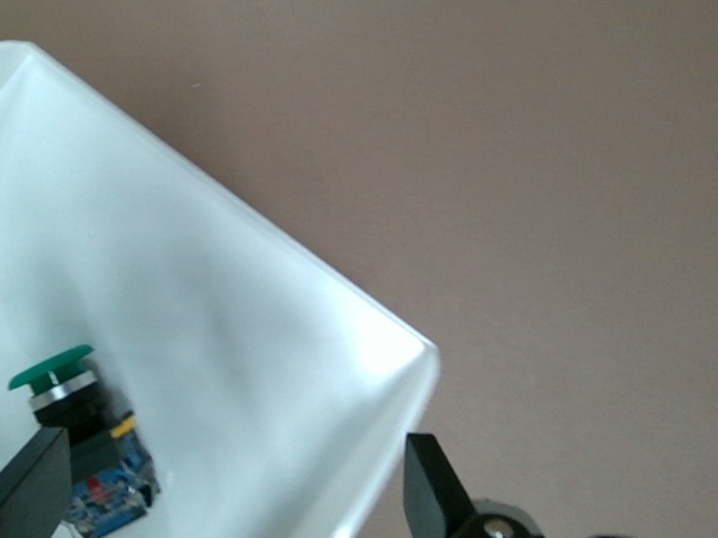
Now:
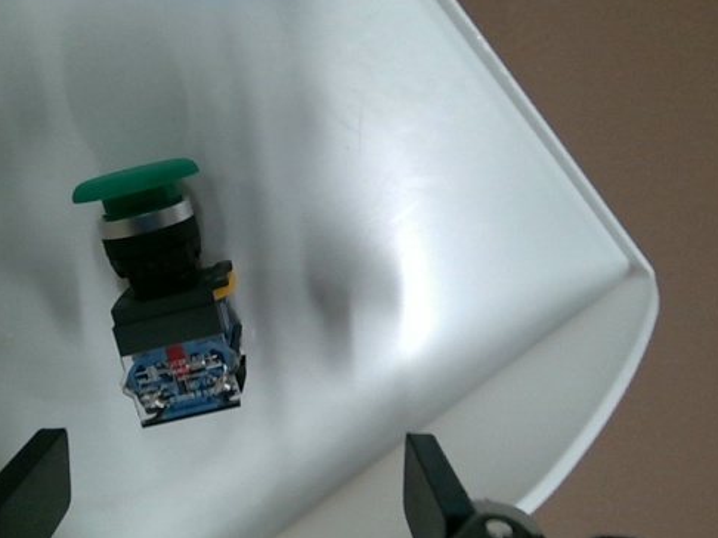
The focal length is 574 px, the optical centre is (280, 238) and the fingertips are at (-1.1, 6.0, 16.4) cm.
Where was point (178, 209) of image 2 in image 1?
[81, 378]
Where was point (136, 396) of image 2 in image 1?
[71, 525]
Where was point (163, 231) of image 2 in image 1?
[71, 396]
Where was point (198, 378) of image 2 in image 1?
[111, 499]
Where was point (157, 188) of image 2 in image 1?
[63, 367]
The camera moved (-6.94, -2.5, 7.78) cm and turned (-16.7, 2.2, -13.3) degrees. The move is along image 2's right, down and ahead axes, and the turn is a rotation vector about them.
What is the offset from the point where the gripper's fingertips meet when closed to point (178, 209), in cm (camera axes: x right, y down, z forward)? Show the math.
Match in image 1: (81, 378)
Lens distortion: small
Without the rotation = (81, 378) rotated by (16.7, -2.2, 13.3) degrees = (52, 159)
Shift in x = 52 − 178 = -126 px
Pixels from centre = 52 − 280 = -228 px
Depth = (focal length × move right − pixels from centre × move ahead) ÷ shift = (574 × (-6.94) − (-228) × 7.78) ÷ (-126) = (-3983.56 − (-1773.84)) ÷ (-126) = -2209.72 ÷ (-126) = 17.5 cm
Right of the camera = (x − centre x) × depth ÷ focal length = (178 − 280) × 17.5 ÷ 574 = -3.1 cm
Down from the camera = (y − centre y) × depth ÷ focal length = (209 − 238) × 17.5 ÷ 574 = -0.9 cm
Offset = (right, down, depth) − fingertips = (-3.1, -0.9, 17.5) − (-1.1, 6.0, 16.4) = (-2.0, -6.9, 1.1) cm
Would the fingertips close on that exact spot? no
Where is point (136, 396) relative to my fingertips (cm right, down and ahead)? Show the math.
Match in image 1: (71, 525)
Lens distortion: small
Without the rotation = (71, 525) rotated by (16.7, -2.2, 13.3) degrees = (26, 289)
Shift in x = 26 − 136 = -110 px
Pixels from centre = 26 − 280 = -254 px
Depth = (focal length × move right − pixels from centre × move ahead) ÷ shift = (574 × (-6.94) − (-254) × 7.78) ÷ (-110) = (-3983.56 − (-1976.12)) ÷ (-110) = -2007.44 ÷ (-110) = 18.2 cm
Right of the camera = (x − centre x) × depth ÷ focal length = (136 − 280) × 18.2 ÷ 574 = -4.6 cm
Down from the camera = (y − centre y) × depth ÷ focal length = (396 − 238) × 18.2 ÷ 574 = 5.0 cm
Offset = (right, down, depth) − fingertips = (-4.6, 5.0, 18.2) − (-1.1, 6.0, 16.4) = (-3.5, -1.0, 1.8) cm
Would the fingertips close on that exact spot? no
